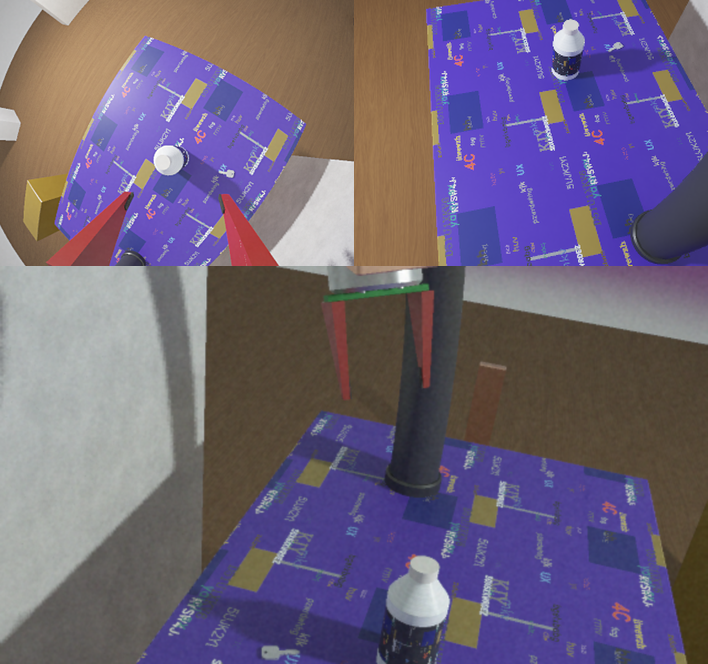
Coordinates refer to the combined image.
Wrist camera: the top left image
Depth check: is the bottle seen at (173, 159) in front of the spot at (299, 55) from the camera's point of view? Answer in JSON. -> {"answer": true}
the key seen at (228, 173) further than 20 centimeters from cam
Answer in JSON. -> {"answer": true}
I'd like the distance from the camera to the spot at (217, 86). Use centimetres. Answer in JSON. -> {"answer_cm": 44.3}
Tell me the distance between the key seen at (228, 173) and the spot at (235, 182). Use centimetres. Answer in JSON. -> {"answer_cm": 3.2}
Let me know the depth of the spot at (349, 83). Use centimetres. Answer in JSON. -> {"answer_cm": 96.8}
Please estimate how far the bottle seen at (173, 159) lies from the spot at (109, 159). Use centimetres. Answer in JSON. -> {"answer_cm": 26.1}
